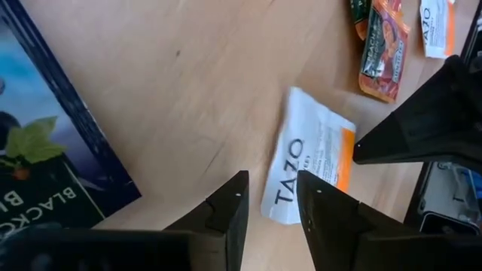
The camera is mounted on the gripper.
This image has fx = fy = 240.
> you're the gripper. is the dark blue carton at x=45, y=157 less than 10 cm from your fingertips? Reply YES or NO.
YES
